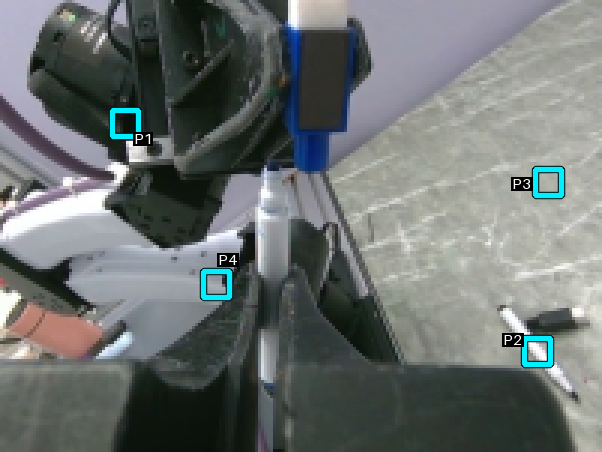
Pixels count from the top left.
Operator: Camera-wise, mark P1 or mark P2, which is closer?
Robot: Mark P1
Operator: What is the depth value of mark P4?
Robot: Approximately 39.8 cm
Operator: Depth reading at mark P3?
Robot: Approximately 43.7 cm
